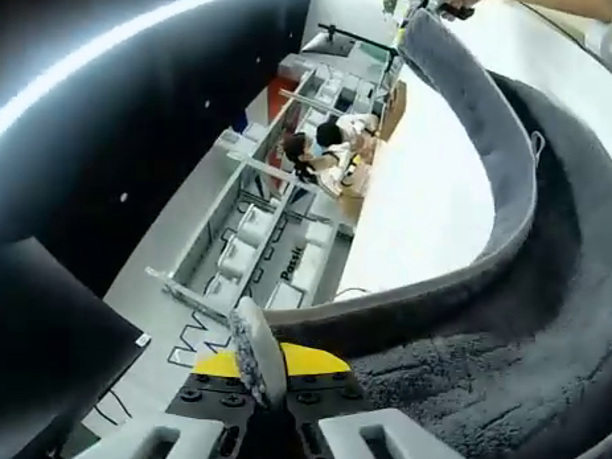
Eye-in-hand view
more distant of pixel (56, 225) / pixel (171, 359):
Pixel (171, 359)
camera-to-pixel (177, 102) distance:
246 cm
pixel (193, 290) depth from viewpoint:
255 cm
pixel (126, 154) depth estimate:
207 cm
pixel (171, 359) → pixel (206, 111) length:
283 cm
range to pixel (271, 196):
334 cm
